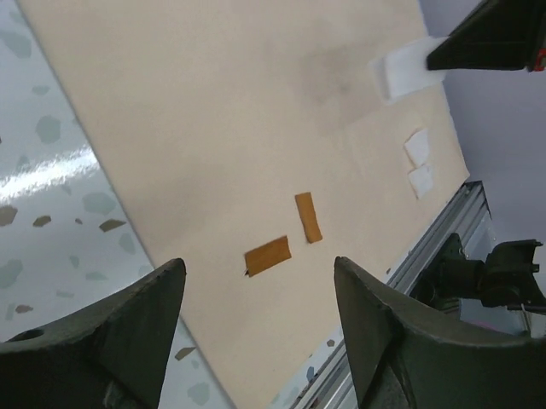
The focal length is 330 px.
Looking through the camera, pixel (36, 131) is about 22cm away.
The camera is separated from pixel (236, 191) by 31cm.
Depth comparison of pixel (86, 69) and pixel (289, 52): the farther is pixel (289, 52).
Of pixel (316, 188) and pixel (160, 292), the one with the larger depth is pixel (316, 188).
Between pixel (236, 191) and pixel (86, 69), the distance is 15cm.
